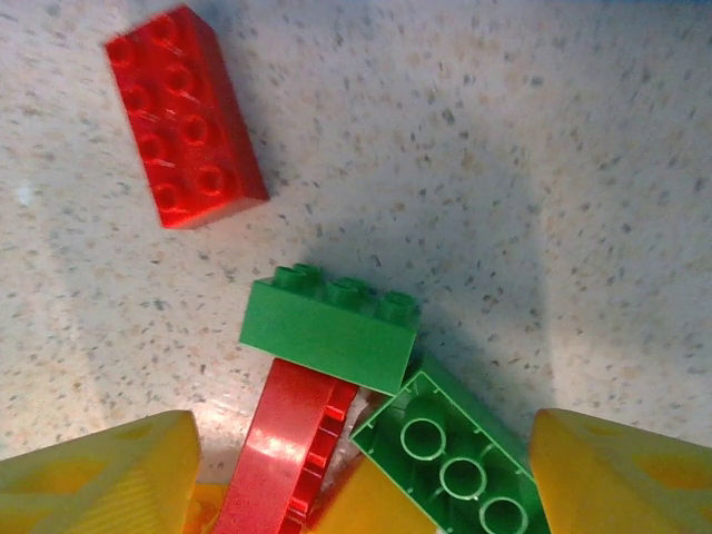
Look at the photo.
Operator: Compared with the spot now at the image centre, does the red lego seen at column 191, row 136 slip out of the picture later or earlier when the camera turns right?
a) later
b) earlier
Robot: b
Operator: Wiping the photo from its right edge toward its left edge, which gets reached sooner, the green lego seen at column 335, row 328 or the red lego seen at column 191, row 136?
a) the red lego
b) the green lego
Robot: b
